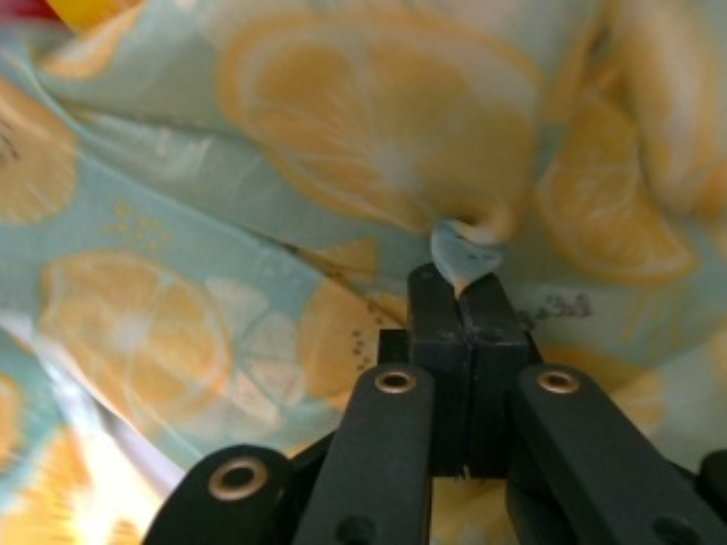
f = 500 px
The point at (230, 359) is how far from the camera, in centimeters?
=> ~11.9 cm
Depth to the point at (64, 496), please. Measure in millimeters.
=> ~116 mm
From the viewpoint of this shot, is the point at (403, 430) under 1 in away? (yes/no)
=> No
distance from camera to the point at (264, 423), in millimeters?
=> ~111 mm
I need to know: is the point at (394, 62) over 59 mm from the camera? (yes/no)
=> Yes
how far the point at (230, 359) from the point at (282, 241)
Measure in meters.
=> ~0.031 m
